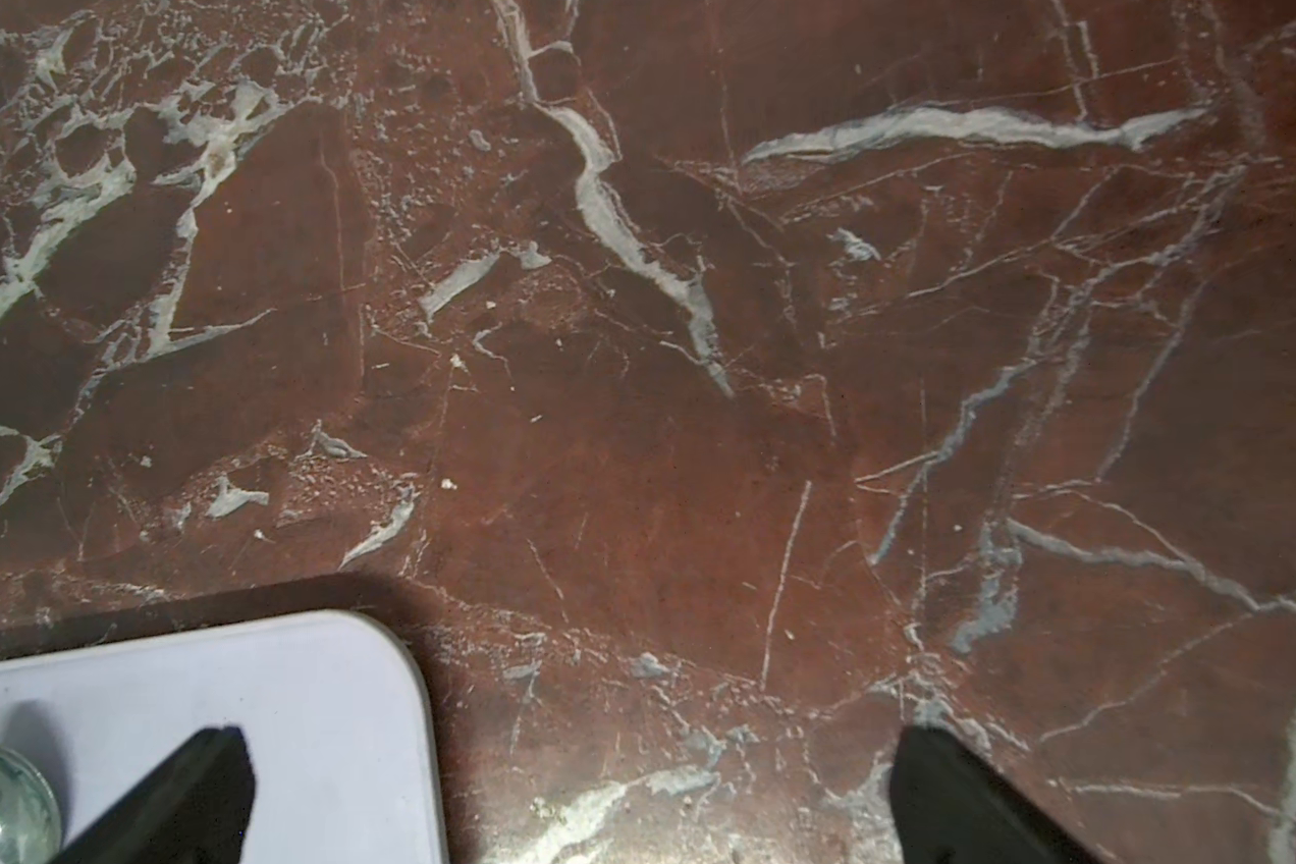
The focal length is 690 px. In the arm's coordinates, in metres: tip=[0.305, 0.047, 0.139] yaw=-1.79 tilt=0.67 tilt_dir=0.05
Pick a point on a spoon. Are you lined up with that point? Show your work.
Spoon: pixel (6, 792)
Going straight down, the gripper lands at: (651, 620)
Gap right in the image: about -0.222 m
Gap up in the image: about -0.060 m
Image right, in the arm's axes = (cos(yaw), sin(yaw)) = (cos(-1.79), sin(-1.79)) = (-0.217, -0.976)
Image up, in the arm's axes = (-sin(yaw), cos(yaw)) = (0.976, -0.217)
Move = gap right * image right + gap up * image up = -0.222 * (-0.217, -0.976) + (-0.060) * (0.976, -0.217) = (-0.010, 0.230) m
New position = tip + move = (0.305, 0.047) + (-0.010, 0.230) = (0.295, 0.277) m
Length of the move = sqrt((-0.010)^2 + 0.230^2) = 0.230 m
Lined up (within 0.02 m)? 0.230 >= 0.02, so no
